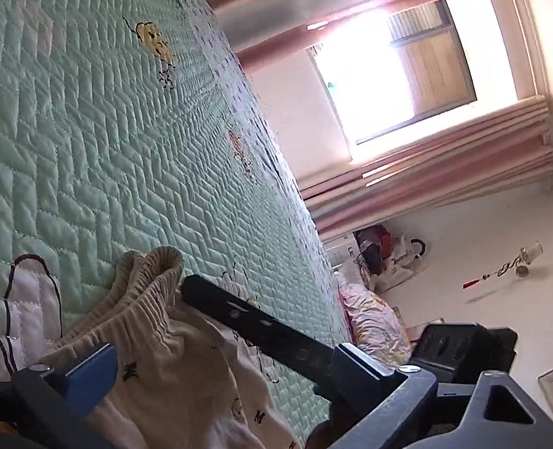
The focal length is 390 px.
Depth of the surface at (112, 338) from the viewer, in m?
0.151m
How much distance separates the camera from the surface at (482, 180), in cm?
268.0cm
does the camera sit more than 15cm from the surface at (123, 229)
Yes
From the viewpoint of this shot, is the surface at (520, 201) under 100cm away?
No
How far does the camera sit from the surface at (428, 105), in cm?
315.2cm
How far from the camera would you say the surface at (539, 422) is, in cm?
6.6cm
